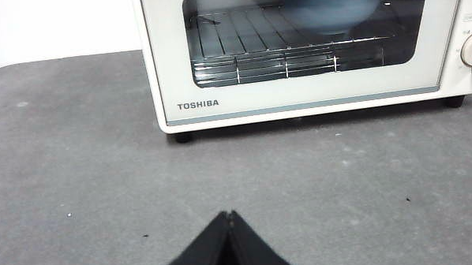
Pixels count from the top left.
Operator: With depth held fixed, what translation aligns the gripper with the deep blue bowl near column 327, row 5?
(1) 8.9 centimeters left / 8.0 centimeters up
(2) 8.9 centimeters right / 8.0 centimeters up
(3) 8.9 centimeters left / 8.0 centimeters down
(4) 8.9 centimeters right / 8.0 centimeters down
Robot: 2
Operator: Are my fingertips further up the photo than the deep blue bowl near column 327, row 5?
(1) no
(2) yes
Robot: 1
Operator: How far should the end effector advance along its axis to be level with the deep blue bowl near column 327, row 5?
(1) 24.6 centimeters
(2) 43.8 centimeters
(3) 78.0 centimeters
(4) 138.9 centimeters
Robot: 1
